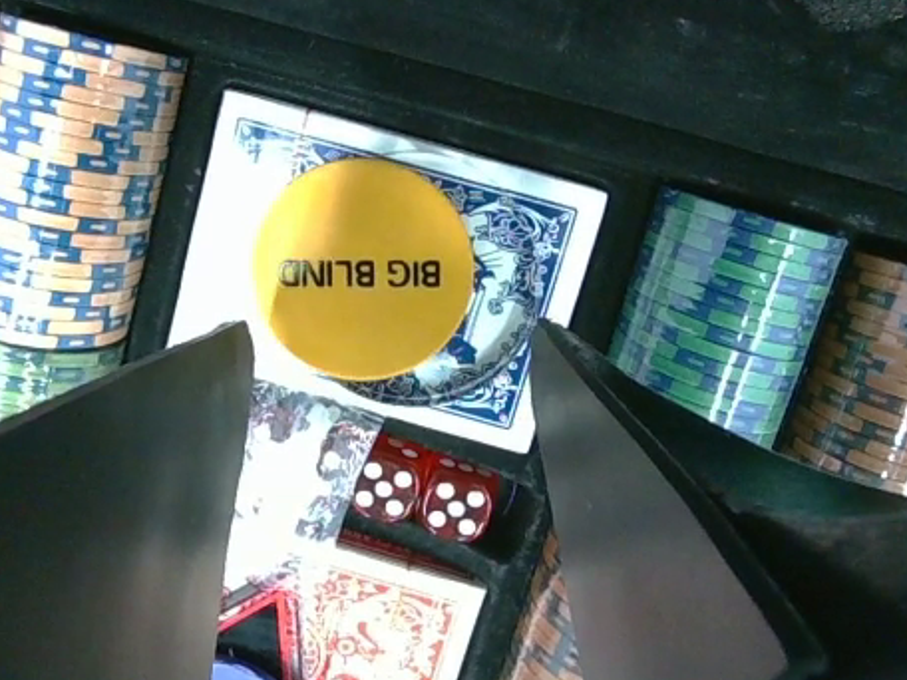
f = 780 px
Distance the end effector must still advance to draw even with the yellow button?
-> 24 mm
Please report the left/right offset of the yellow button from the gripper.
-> 6 mm to the left
